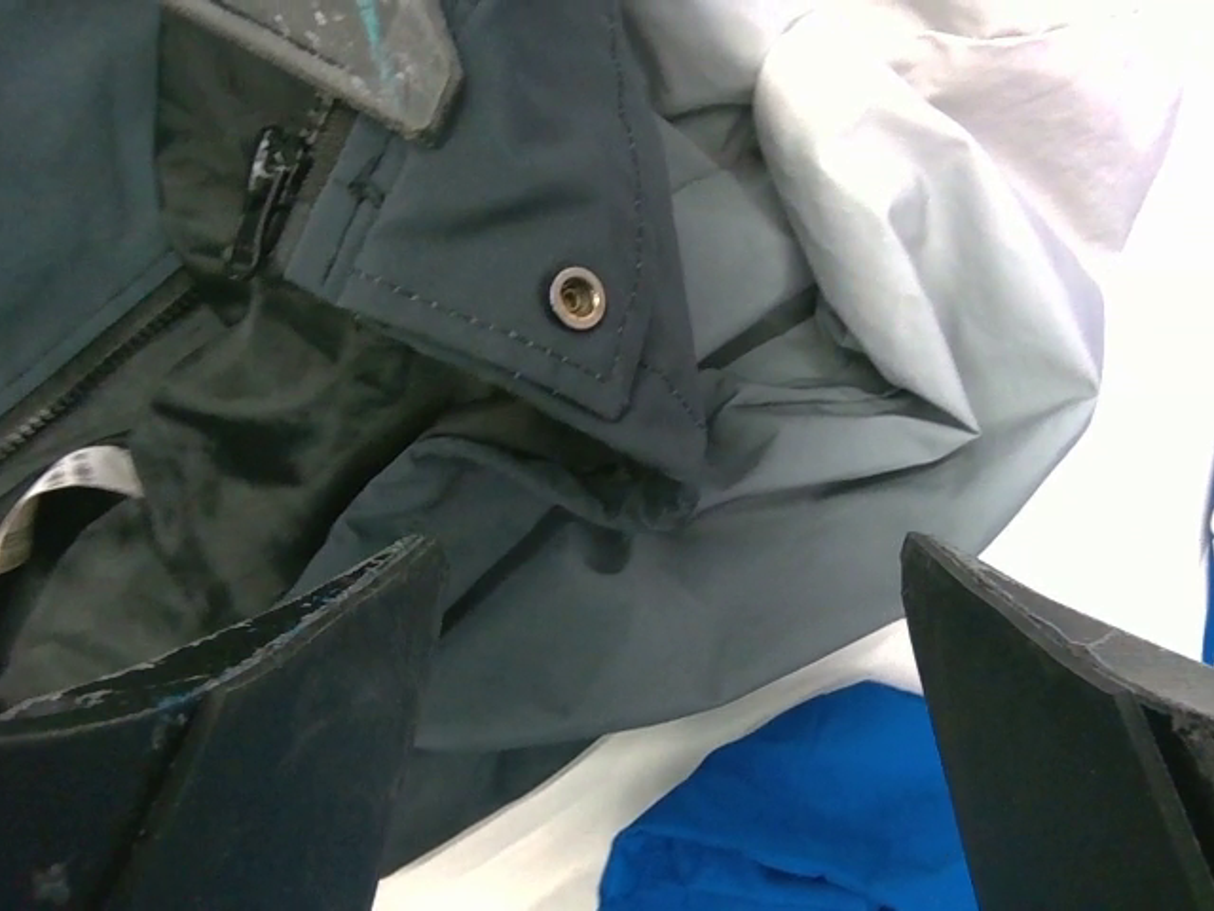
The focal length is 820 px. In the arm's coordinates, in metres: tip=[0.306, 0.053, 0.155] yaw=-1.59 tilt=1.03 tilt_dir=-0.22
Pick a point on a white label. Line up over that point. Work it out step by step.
White label: at (97, 467)
Where the gripper would land: (571, 549)
Offset right in the picture ≈ -0.118 m
Offset up in the picture ≈ 0.020 m
Picture right, in the arm's axes = (cos(yaw), sin(yaw)) = (cos(-1.59), sin(-1.59)) = (-0.019, -1.000)
Picture up, in the arm's axes = (-sin(yaw), cos(yaw)) = (1.000, -0.019)
Move = offset right × picture right + offset up × picture up = -0.118 × (-0.019, -1.000) + 0.020 × (1.000, -0.019) = (0.022, 0.118) m
Goal = tip + move = (0.306, 0.053) + (0.022, 0.118) = (0.328, 0.171) m
Length of the move = √(0.022² + 0.118²) = 0.120 m
Lined up before moving (within 0.02 m)? 0.120 ≥ 0.02, so no
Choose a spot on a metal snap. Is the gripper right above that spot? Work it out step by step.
Metal snap: at (577, 293)
Where the gripper would land: (571, 549)
Offset right in the picture ≈ -0.019 m
Offset up in the picture ≈ 0.045 m
Picture right, in the arm's axes = (cos(yaw), sin(yaw)) = (cos(-1.59), sin(-1.59)) = (-0.019, -1.000)
Picture up, in the arm's axes = (-sin(yaw), cos(yaw)) = (1.000, -0.019)
Move = offset right × picture right + offset up × picture up = -0.019 × (-0.019, -1.000) + 0.045 × (1.000, -0.019) = (0.045, 0.018) m
Goal = tip + move = (0.306, 0.053) + (0.045, 0.018) = (0.351, 0.071) m
Length of the move = √(0.045² + 0.018²) = 0.048 m
Lined up (within 0.02 m)? 0.048 ≥ 0.02, so no
